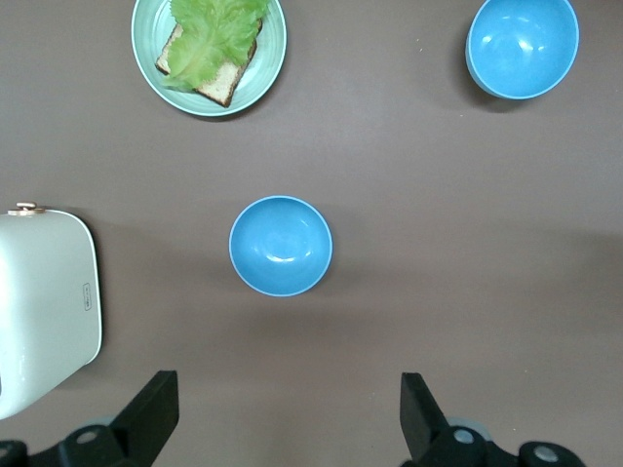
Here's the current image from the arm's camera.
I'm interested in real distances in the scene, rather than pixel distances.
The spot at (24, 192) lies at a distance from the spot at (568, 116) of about 770 millimetres.
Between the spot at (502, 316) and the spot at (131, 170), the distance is 581 millimetres.
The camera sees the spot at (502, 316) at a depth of 558 millimetres.
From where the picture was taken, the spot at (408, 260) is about 547 millimetres away.
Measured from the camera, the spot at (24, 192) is 539 millimetres away.
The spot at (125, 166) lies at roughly 531 millimetres from the camera.
